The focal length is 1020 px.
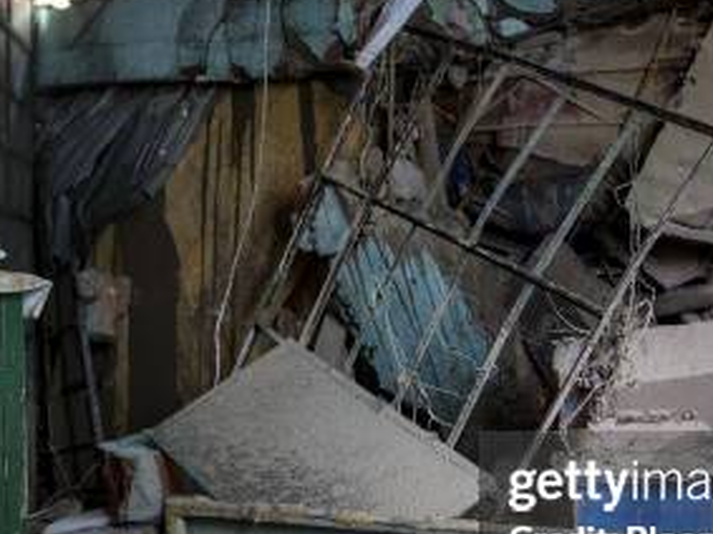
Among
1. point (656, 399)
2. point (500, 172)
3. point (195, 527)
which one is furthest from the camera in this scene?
point (500, 172)

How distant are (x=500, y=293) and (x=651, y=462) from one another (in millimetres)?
1610

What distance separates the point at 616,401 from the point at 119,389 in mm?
2879

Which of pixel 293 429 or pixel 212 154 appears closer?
pixel 293 429

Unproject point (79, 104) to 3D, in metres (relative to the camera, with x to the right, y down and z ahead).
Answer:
(-1.64, -0.95, 6.09)

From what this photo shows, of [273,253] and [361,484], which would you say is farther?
[273,253]

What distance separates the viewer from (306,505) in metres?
3.57

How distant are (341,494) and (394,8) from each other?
97.8 inches

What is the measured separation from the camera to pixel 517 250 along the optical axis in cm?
511

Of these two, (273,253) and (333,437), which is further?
(273,253)

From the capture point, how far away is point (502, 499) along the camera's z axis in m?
3.79

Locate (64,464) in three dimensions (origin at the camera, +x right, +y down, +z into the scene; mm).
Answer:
(-1680, 1137, 5789)

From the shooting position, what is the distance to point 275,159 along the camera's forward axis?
562 centimetres

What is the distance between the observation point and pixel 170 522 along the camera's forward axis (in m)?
3.37

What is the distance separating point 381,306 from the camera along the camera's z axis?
4880 mm

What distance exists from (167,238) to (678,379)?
9.47 ft

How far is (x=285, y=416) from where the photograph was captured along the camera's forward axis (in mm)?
3909

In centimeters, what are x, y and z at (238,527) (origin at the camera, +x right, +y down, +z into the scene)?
(-40, 87, 336)

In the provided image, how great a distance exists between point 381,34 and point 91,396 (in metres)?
2.53

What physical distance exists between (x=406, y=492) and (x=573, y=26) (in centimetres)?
275

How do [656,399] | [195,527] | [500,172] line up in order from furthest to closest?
[500,172], [656,399], [195,527]

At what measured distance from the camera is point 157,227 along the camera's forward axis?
5772mm

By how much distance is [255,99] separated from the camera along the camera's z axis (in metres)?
5.71
